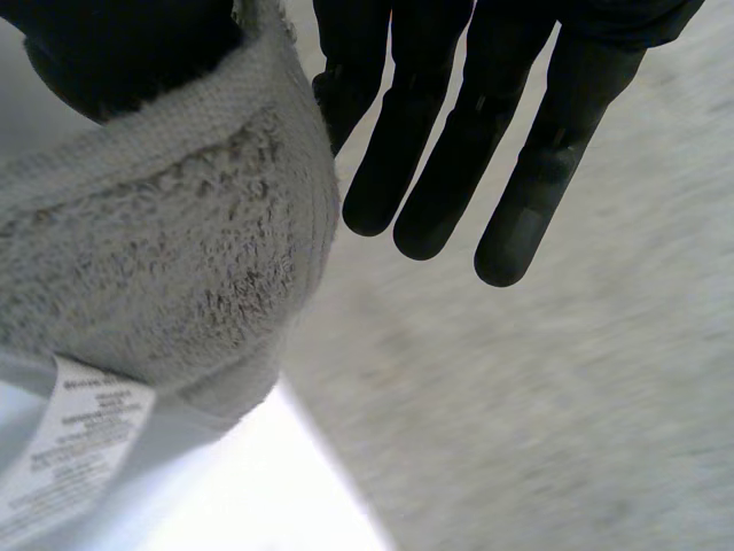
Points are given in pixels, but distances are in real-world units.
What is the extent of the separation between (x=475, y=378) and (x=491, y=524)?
0.619ft

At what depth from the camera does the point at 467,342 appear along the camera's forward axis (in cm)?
54.7

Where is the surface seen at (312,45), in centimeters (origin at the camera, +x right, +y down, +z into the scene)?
(-6.2, -27.7, 54.9)

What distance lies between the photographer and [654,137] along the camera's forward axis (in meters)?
0.49

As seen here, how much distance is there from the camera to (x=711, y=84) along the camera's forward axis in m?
0.47

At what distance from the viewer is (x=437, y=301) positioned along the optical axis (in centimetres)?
54.9

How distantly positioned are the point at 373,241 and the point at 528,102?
238 mm

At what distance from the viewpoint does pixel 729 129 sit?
47.4 cm

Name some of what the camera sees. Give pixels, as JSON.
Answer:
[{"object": "white care label", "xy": [69, 449]}]

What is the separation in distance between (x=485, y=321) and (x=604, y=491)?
24.6 centimetres

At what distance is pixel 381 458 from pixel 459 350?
0.575 ft

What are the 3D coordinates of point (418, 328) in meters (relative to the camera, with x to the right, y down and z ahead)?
(0.068, 0.070, 0.557)

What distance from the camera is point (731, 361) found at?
49.4cm

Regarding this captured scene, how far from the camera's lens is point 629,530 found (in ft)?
1.74

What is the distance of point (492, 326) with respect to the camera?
54.0cm
